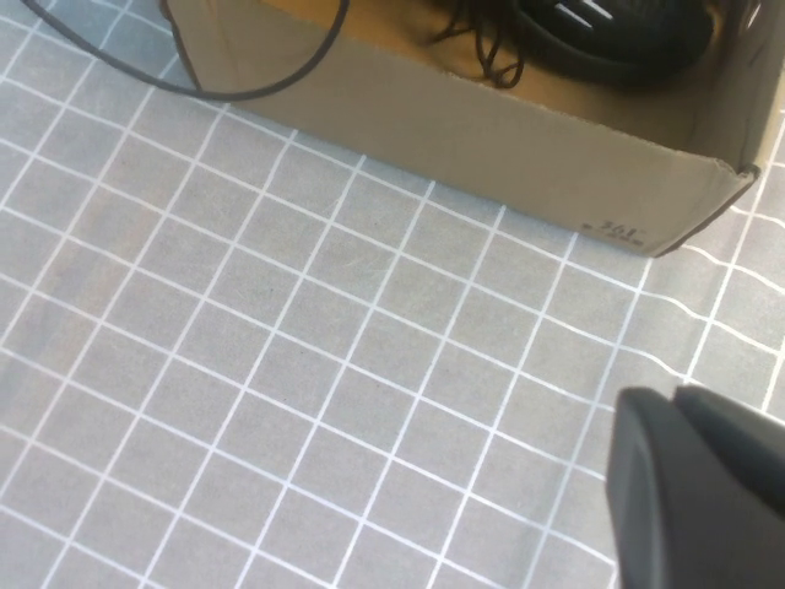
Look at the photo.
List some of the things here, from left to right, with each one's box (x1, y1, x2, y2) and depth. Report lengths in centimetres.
1. cardboard box: [168, 0, 785, 255]; 36.2 cm
2. black cable: [431, 0, 526, 90]; 50.2 cm
3. black computer mouse: [438, 0, 715, 87]; 45.7 cm

